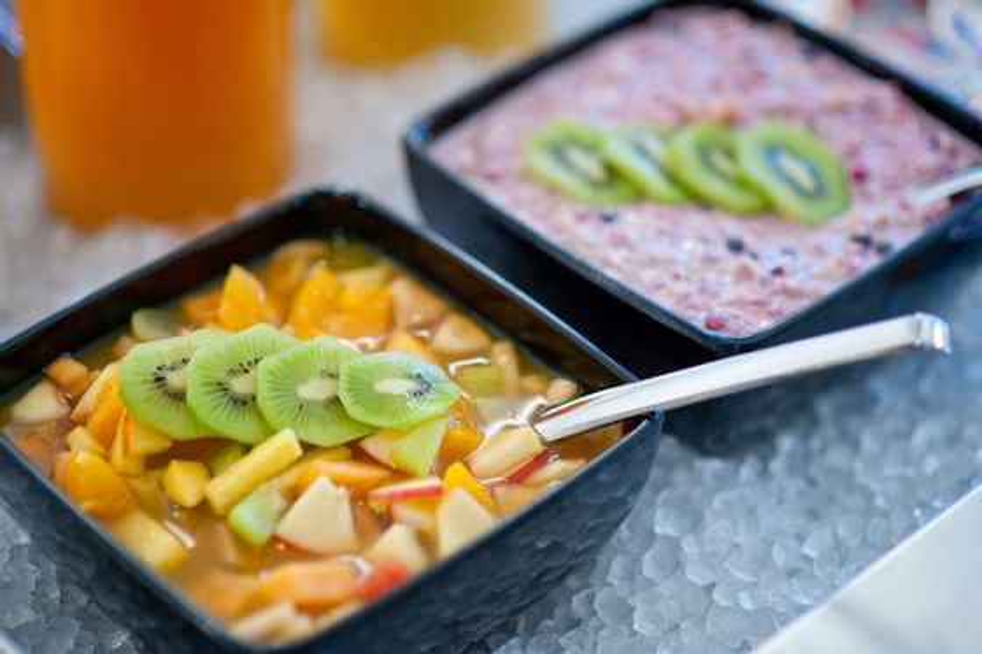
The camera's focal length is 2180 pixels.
Measured across, the pineapple chunk located at (253, 470) comes to 0.01 m.
A ruler laid along the pineapple chunk located at (253, 470) would read about 0.04 m.
The range from the camera to the kiwi slice located at (395, 390) is 0.80 m.
From the lens, the pineapple chunk located at (253, 470) is about 0.77 m away.
